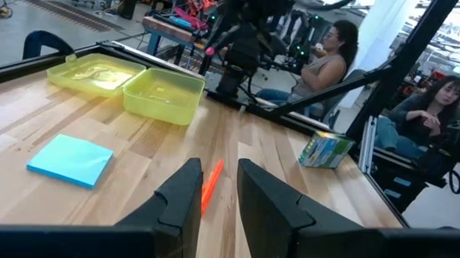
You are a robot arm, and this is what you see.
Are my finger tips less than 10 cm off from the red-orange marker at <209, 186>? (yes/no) No.
